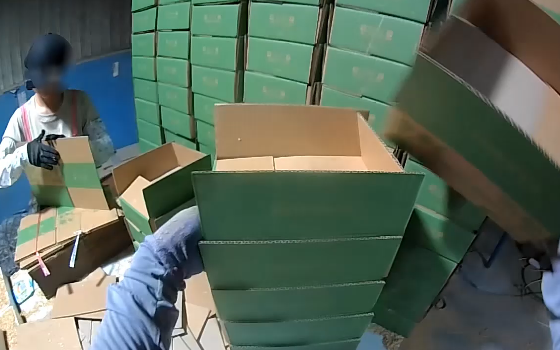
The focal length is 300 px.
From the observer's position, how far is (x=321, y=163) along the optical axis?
48.6 centimetres

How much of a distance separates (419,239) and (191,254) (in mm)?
518

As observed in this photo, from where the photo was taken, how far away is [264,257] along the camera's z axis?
355 millimetres

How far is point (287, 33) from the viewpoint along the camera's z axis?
619 millimetres

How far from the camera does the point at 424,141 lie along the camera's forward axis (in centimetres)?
30.4

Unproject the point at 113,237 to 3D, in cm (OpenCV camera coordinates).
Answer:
(-56.0, 18.9, 88.2)

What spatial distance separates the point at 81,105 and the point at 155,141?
1.230 ft

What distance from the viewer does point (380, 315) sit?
736mm

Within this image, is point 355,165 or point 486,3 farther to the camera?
point 355,165

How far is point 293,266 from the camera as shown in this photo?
1.195 ft

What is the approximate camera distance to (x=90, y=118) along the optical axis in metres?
1.059

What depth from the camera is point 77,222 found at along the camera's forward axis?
866mm

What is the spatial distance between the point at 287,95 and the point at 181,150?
1.506 ft

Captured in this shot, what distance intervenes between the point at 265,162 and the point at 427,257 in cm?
44.3

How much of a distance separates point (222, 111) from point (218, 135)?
41 mm

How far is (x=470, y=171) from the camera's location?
28.0 cm

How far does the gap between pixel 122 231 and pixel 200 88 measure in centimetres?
51.6

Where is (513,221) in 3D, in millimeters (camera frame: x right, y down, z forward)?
(274, 48, 277)

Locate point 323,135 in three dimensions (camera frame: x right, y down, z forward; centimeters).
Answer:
(6.8, -6.4, 47.6)
